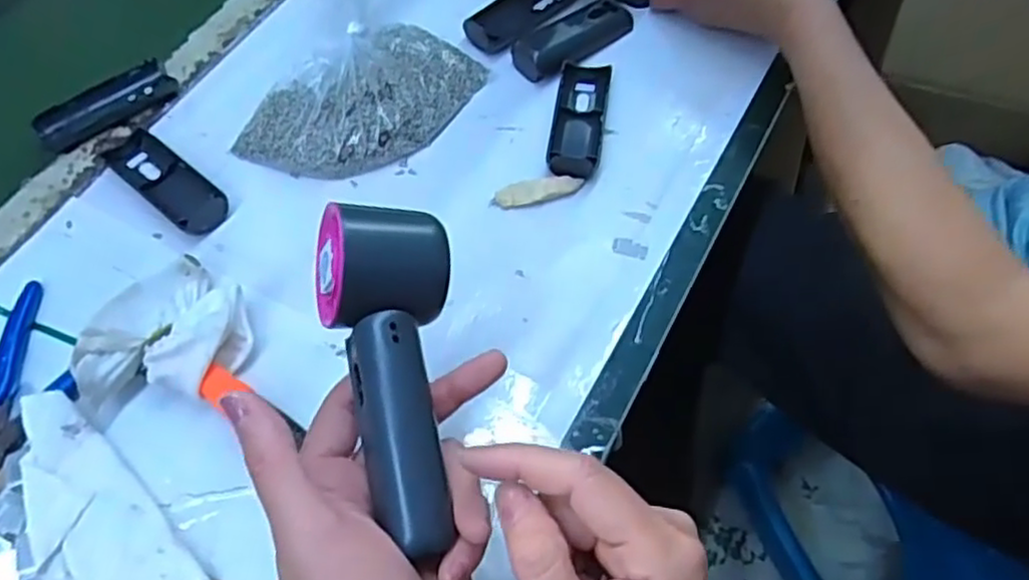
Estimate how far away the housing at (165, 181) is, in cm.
49.9
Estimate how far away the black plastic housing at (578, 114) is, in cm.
52.2
